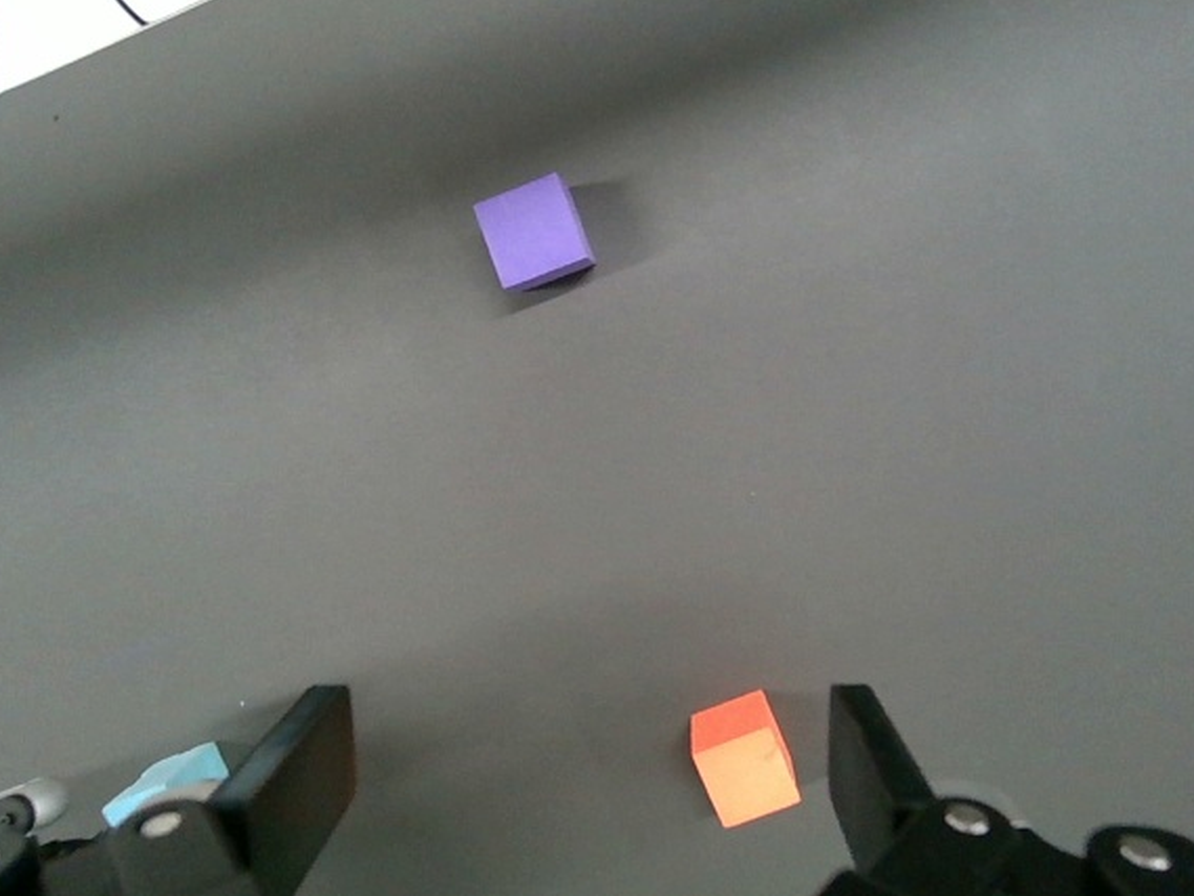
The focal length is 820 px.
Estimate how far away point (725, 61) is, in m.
0.581
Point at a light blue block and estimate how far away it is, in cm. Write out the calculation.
Location: (200, 764)
Endpoints: (103, 808), (220, 757)
Size in the image = √((220 − 103)² + (808 − 757)²) = 128 px
Actual size ≈ 10.4 cm
Depth = focal length × actual size ÷ size in the image = 820 × 10.4 ÷ 128 = 66.6 cm
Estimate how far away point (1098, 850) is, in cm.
10.5
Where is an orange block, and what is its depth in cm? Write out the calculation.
Location: (737, 743)
Endpoints: (721, 703), (763, 815)
Size in the image = √((763 − 721)² + (815 − 703)²) = 120 px
Actual size ≈ 8.4 cm
Depth = focal length × actual size ÷ size in the image = 820 × 8.4 ÷ 120 = 57.4 cm
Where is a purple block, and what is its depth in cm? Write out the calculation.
Location: (531, 225)
Endpoints: (516, 187), (551, 279)
Size in the image = √((551 − 516)² + (279 − 187)²) = 98 px
Actual size ≈ 6.6 cm
Depth = focal length × actual size ÷ size in the image = 820 × 6.6 ÷ 98 = 55.2 cm
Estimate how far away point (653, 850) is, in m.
0.663
